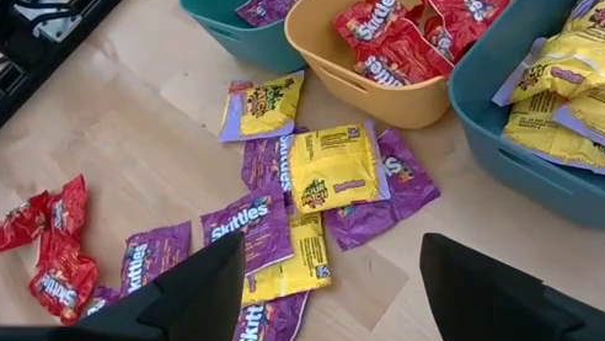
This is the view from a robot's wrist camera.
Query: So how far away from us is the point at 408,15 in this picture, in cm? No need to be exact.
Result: Roughly 36cm.
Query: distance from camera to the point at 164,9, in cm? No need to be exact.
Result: The depth is 54cm.
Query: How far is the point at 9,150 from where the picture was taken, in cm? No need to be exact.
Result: 52cm.
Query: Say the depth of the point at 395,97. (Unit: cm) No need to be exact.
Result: About 28cm from the camera.
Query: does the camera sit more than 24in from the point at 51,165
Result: no
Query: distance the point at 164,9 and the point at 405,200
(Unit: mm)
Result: Close to 428mm.
